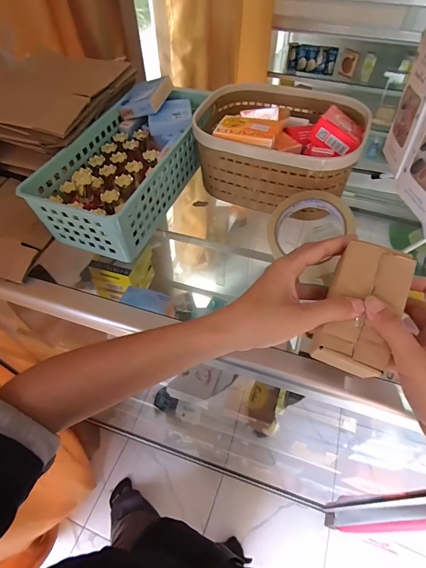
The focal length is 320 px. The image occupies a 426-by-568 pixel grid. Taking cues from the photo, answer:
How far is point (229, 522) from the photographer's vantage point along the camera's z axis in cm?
107.7

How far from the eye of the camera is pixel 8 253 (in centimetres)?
40.1

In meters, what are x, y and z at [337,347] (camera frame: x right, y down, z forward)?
(0.098, 0.050, 0.250)

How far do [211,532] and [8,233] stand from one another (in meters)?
1.14

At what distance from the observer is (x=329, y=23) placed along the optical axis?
4.397 feet

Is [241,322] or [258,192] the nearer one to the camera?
[241,322]

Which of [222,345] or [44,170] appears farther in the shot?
[44,170]

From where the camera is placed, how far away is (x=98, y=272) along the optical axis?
1.961 ft

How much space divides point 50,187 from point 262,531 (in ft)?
3.91

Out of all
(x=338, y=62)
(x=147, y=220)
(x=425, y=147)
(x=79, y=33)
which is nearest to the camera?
(x=425, y=147)

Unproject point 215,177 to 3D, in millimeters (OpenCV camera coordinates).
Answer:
(3, -144, 442)

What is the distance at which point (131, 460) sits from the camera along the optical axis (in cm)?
120.3

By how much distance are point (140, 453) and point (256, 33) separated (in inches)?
63.64

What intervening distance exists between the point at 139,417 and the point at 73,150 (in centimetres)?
109.2

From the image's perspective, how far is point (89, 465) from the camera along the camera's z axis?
1.19 meters

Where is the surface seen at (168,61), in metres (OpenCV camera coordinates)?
(-0.131, -0.657, 0.974)

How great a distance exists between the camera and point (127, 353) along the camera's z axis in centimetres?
27.2

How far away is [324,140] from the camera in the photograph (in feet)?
1.29

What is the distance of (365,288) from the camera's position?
0.866 ft

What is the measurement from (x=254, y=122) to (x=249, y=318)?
27.0cm

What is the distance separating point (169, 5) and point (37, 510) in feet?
4.86

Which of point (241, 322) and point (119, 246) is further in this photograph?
point (119, 246)

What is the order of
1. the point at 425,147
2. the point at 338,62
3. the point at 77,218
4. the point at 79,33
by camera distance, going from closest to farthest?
the point at 425,147
the point at 77,218
the point at 79,33
the point at 338,62
